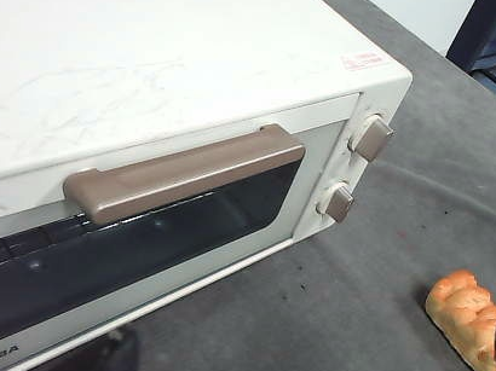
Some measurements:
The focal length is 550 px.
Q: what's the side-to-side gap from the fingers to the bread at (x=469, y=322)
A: Around 5.4 in to the right.
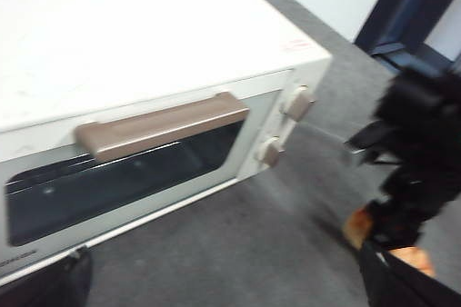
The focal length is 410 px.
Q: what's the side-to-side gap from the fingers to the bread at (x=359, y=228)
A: Around 6.2 in to the right.
